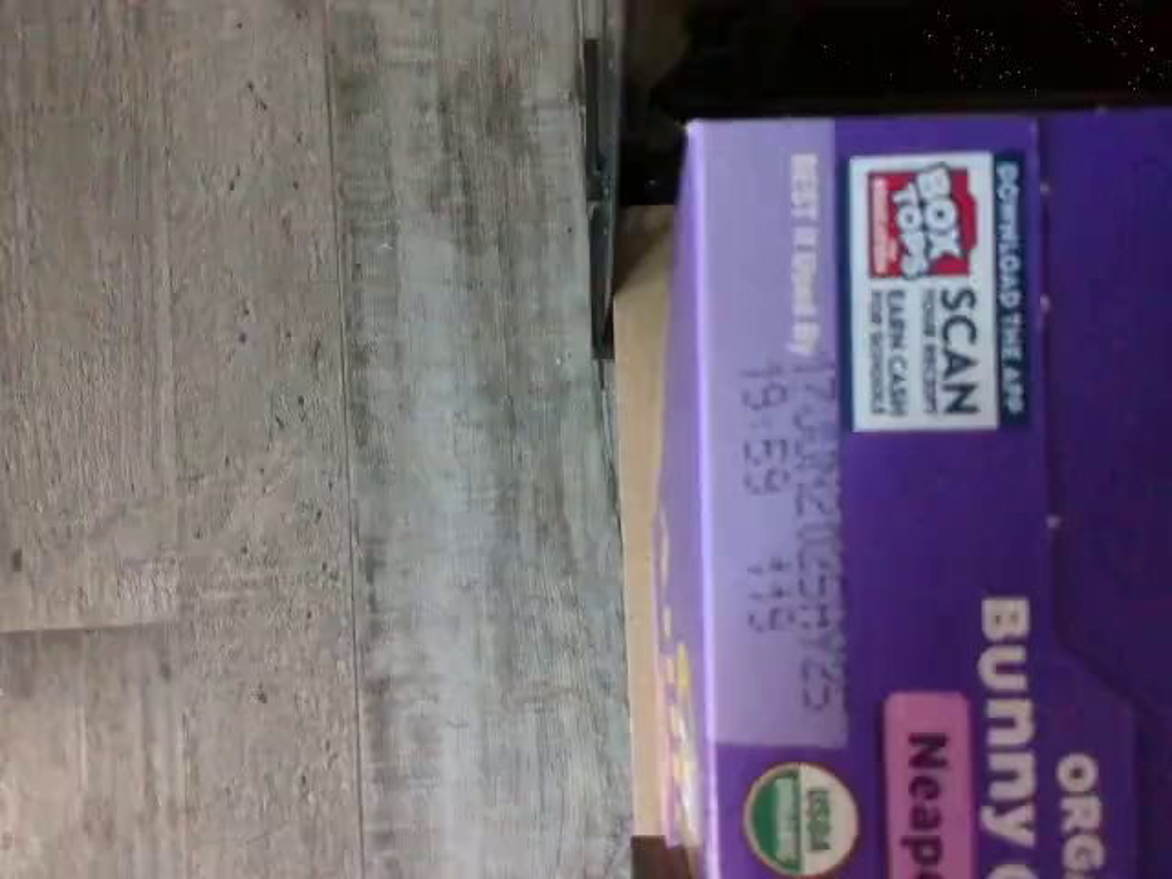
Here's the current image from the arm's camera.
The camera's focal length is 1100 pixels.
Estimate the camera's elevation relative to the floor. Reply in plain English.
It's 37 centimeters up.
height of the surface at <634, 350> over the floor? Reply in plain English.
It's 7 centimeters up.
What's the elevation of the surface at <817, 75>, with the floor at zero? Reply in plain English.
Its height is 14 centimeters.
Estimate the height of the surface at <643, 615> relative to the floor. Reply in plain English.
Its height is 7 centimeters.
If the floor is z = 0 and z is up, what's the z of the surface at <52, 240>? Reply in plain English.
It's 0 centimeters up.
